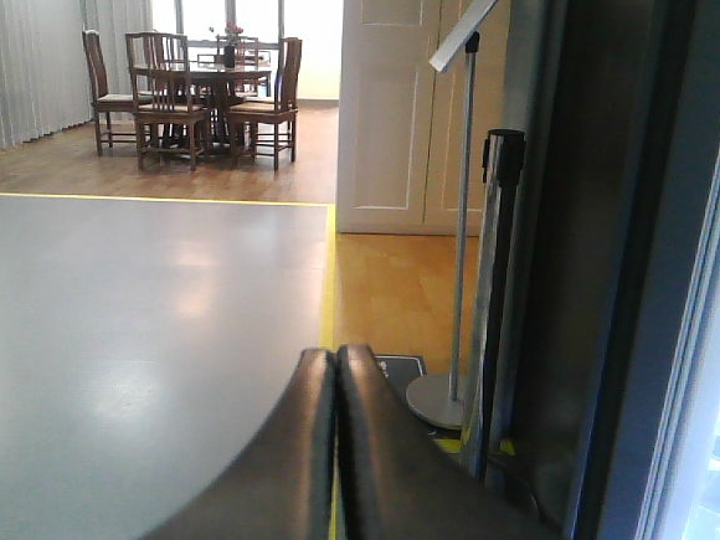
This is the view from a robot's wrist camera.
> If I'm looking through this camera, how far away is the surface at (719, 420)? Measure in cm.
58.2 cm
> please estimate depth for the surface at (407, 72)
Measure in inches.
126.2 in
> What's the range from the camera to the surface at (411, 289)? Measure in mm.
2724 mm
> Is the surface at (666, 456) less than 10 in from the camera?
no
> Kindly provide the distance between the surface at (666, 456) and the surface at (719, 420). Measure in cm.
5.7 cm
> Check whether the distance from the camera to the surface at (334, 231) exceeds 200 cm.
yes
